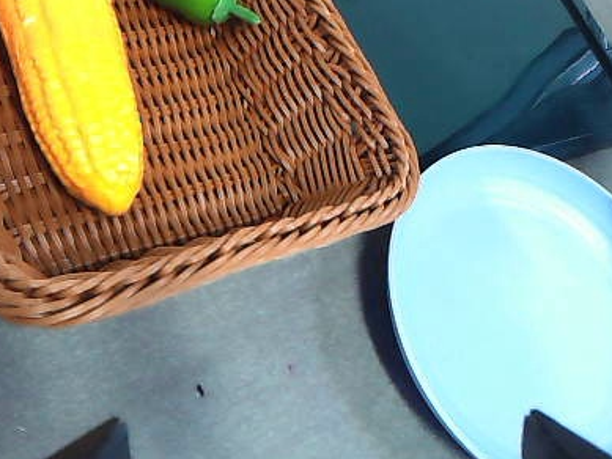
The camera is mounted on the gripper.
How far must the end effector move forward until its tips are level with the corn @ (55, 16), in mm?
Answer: Approx. 192 mm.
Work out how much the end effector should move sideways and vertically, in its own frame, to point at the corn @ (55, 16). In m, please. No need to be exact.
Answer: 0.11 m to the left, 0.06 m up.
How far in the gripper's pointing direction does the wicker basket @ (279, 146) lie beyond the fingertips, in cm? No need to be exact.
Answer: Approx. 25 cm.
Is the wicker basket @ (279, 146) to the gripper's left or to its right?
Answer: Left.
